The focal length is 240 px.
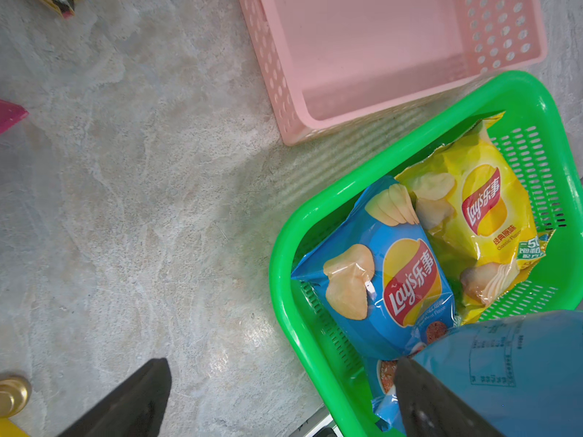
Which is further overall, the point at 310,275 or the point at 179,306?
the point at 179,306

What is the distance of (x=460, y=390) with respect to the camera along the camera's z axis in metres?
0.16

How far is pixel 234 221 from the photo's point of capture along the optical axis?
0.26m

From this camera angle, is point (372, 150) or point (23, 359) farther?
point (372, 150)

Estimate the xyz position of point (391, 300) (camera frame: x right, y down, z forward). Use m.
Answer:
(0.089, 0.069, 0.219)

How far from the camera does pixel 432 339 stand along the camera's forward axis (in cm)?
23.1

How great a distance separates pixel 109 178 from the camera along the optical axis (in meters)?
0.23

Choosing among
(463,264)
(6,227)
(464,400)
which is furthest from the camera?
(463,264)

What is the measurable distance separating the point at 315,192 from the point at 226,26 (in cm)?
19.1

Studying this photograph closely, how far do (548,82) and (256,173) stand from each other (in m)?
0.53

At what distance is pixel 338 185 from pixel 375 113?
0.285 ft

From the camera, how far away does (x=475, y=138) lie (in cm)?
28.6

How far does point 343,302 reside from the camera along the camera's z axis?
21.9 cm

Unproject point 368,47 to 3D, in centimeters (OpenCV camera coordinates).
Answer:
(9.6, -19.9, 31.5)

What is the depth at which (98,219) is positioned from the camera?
22.3 cm

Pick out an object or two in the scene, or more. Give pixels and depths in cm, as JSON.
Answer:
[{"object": "pink basket", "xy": [359, 56], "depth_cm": 31.0}]

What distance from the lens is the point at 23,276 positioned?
0.20 meters

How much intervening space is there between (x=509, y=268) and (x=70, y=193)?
45.4cm
